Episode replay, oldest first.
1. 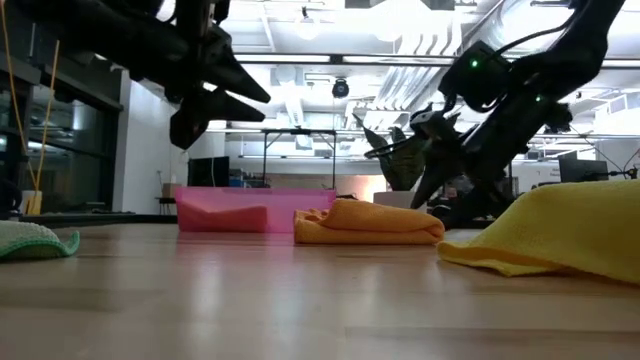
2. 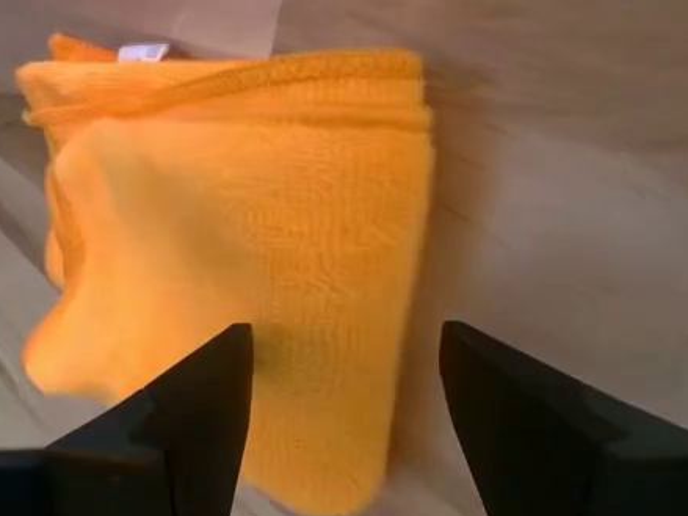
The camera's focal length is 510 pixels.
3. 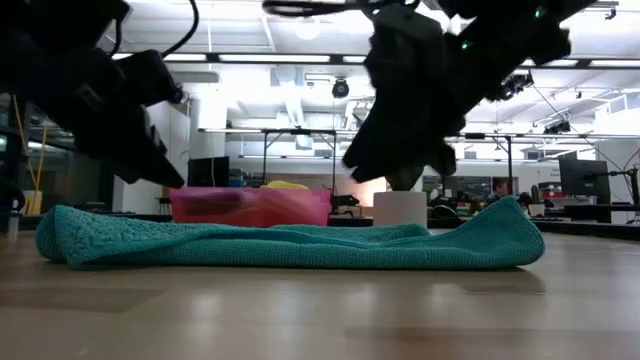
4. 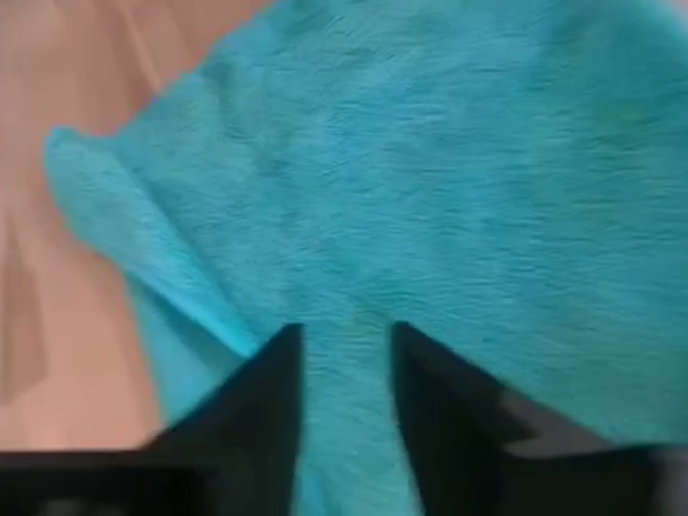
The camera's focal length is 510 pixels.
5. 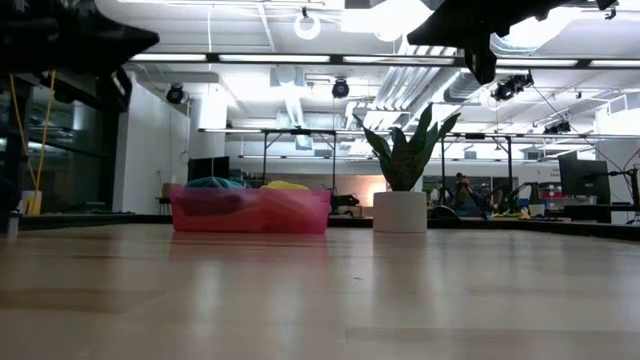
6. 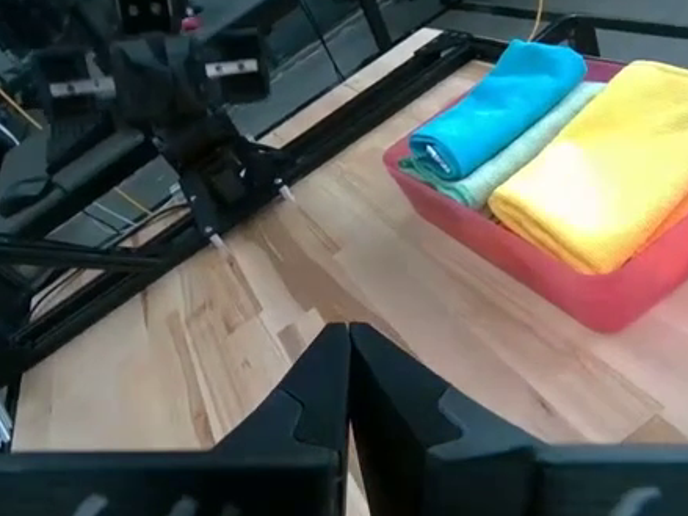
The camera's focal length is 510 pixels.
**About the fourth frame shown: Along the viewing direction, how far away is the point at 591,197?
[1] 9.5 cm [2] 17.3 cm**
2

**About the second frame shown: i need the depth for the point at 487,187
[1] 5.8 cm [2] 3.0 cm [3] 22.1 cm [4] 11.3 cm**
4

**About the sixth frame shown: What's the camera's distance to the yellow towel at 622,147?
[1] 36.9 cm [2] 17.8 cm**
1

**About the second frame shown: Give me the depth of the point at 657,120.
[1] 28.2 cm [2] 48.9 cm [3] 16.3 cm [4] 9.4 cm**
4

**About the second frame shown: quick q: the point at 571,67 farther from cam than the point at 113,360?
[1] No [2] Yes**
1

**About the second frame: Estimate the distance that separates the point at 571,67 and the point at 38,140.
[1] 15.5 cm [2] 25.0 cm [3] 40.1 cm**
2

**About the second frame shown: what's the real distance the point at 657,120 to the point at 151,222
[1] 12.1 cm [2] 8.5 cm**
1

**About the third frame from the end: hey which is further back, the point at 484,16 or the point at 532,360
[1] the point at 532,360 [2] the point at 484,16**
2

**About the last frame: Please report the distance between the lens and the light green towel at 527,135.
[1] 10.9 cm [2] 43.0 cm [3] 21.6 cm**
2

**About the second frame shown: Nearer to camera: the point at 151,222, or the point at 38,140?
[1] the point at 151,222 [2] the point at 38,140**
1

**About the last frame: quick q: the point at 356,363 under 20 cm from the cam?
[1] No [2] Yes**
2

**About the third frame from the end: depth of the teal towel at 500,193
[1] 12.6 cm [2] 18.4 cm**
2

